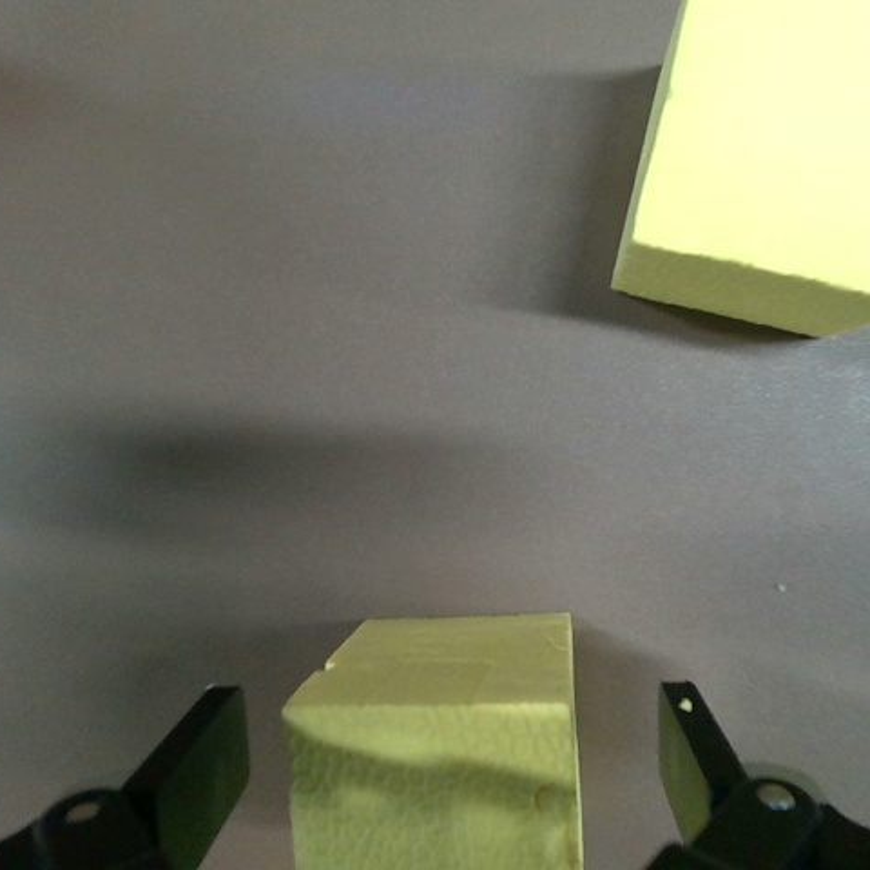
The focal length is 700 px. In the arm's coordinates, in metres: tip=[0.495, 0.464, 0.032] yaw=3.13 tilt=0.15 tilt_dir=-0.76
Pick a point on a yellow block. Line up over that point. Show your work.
Yellow block: at (434, 734)
Going straight down, the gripper lands at: (454, 693)
Offset right in the image ≈ 0.000 m
Offset up in the image ≈ 0.002 m
Image right, in the arm's axes = (cos(yaw), sin(yaw)) = (cos(3.13), sin(3.13)) = (-1.000, 0.012)
Image up, in the arm's axes = (-sin(yaw), cos(yaw)) = (-0.012, -1.000)
Move = offset right × image right + offset up × image up = 0.000 × (-1.000, 0.012) + 0.002 × (-0.012, -1.000) = (0.000, -0.002) m
Target = tip + move = (0.495, 0.464) + (0.000, -0.002) = (0.495, 0.462) m
Distance to move = √(0.000² + (-0.002)²) = 0.002 m
Already lined up (within 0.02 m)? 0.002 < 0.02, so yes
